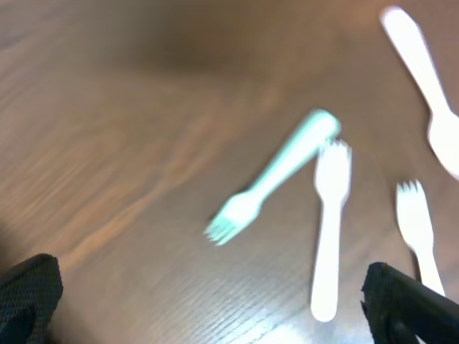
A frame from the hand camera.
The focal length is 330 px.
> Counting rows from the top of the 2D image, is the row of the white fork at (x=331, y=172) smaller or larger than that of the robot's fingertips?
Smaller
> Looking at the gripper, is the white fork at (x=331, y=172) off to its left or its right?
Right
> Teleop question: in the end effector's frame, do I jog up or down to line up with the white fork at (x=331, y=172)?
Down
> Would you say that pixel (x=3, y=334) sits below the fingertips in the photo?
Yes
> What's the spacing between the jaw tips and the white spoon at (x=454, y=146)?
Around 29.5 cm
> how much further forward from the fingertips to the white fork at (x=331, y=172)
Around 20.2 cm
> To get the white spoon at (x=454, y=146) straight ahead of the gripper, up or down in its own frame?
Down
